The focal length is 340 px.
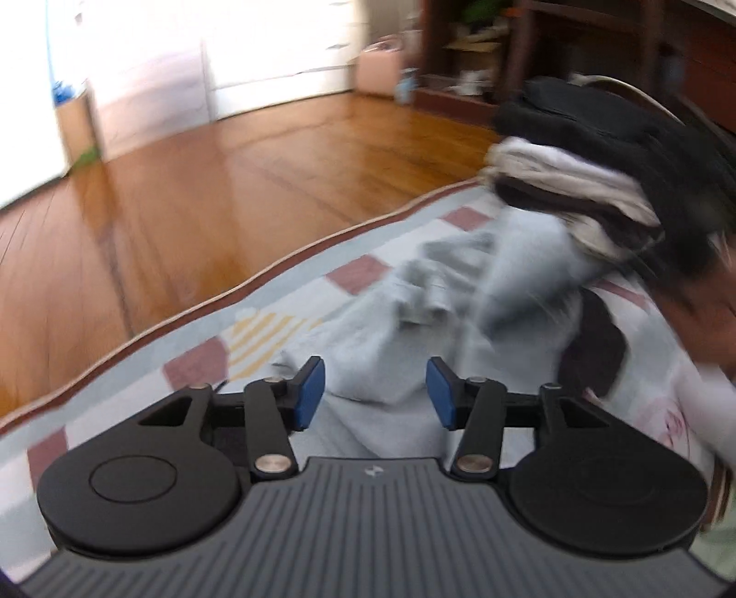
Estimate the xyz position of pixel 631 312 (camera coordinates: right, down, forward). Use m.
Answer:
(0.310, 0.023, 0.329)

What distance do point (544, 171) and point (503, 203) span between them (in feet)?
0.431

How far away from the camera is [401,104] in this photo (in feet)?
3.844

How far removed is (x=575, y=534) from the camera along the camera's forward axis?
42mm

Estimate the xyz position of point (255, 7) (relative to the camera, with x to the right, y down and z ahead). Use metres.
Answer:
(-0.430, -1.055, 0.896)

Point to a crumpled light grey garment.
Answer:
(414,318)

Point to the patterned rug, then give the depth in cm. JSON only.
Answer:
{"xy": [294, 280], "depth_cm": 40.1}

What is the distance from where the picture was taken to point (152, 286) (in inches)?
15.98

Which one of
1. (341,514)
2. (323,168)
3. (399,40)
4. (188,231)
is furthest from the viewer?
(399,40)

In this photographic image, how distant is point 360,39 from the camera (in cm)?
124.5

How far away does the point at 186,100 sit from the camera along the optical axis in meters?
0.964

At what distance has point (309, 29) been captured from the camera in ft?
3.562

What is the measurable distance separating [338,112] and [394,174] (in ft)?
1.912

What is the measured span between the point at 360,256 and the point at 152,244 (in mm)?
350

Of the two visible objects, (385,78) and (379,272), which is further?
(385,78)

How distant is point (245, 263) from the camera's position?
445 mm

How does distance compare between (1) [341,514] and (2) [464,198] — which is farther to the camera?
(2) [464,198]

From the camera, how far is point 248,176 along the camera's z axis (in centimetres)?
66.4

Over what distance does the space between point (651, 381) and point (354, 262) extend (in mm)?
383
